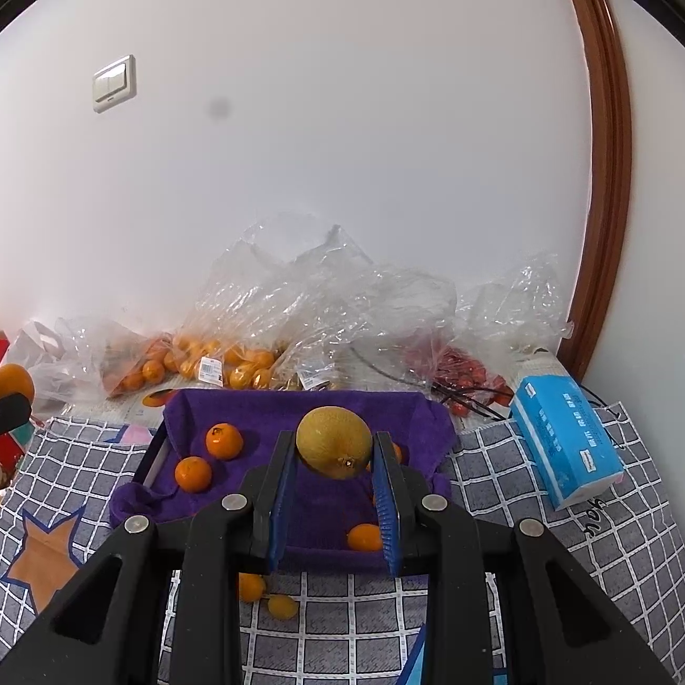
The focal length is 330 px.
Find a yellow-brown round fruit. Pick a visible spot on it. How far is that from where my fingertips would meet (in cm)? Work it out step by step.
Where the fingertips would meet: at (337, 448), depth ≈ 12.9 cm
Yellow-brown round fruit: at (332, 438), depth ≈ 10.7 cm
Forward = object depth - fingertip depth = 10.7 - 12.9 = -2.2 cm
Right of the fingertips ≈ -0.2 cm
Down from the fingertips ≈ -1.0 cm
Distance = sqrt(forward^2 + right^2 + down^2) = sqrt((-2.2)^2 + (-0.2)^2 + (-1.0)^2) = 2.4 cm
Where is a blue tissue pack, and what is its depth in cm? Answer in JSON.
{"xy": [572, 450], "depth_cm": 25.4}
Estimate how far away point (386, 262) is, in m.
0.472
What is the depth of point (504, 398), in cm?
40.3
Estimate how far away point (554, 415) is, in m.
0.291
